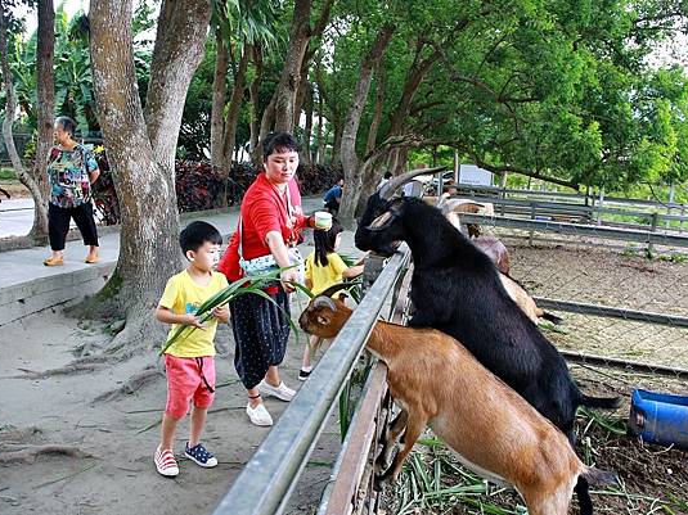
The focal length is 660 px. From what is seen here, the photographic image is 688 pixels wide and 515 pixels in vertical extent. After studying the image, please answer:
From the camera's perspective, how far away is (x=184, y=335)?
10.8ft

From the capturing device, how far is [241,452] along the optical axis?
13.2 feet

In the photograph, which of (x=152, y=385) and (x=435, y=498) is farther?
(x=152, y=385)

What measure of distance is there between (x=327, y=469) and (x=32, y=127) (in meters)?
25.8

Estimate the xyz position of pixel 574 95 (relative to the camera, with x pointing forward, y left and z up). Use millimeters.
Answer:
(12253, -4295, 3023)

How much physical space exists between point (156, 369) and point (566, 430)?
352 cm

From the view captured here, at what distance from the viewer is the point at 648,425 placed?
3.76 m

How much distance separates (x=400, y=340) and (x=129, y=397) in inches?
131

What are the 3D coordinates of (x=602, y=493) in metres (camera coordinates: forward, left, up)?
(3.17, -1.25, -1.14)

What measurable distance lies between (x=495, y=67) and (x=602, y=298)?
7640 mm

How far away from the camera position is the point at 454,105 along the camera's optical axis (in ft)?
52.8

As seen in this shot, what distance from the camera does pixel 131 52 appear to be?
585cm

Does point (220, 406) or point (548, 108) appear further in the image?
point (548, 108)

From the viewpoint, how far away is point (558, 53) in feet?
38.3

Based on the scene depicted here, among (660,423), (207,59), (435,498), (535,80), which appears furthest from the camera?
(207,59)

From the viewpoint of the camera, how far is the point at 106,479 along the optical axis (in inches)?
142

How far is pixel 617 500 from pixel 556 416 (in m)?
1.07

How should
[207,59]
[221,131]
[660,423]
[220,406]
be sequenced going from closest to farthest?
[660,423], [220,406], [221,131], [207,59]

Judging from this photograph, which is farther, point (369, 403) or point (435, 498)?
point (435, 498)

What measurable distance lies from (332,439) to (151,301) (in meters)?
2.69

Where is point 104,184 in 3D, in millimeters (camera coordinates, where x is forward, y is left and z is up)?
(10355, 3764, 1153)

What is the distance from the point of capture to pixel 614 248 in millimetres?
14256

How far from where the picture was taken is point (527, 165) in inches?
537
